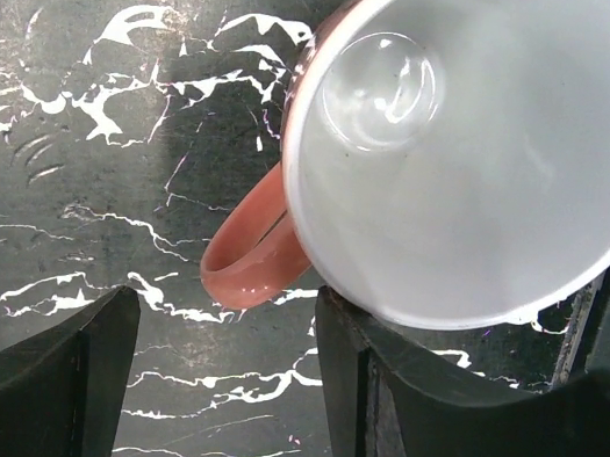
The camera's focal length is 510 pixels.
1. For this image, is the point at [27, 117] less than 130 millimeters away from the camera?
no
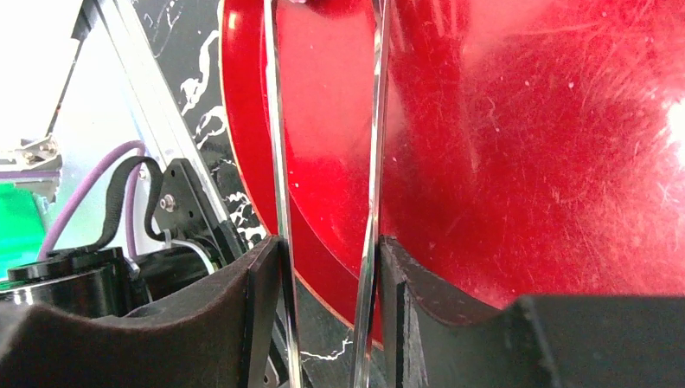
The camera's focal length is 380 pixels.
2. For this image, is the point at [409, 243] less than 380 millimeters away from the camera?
yes
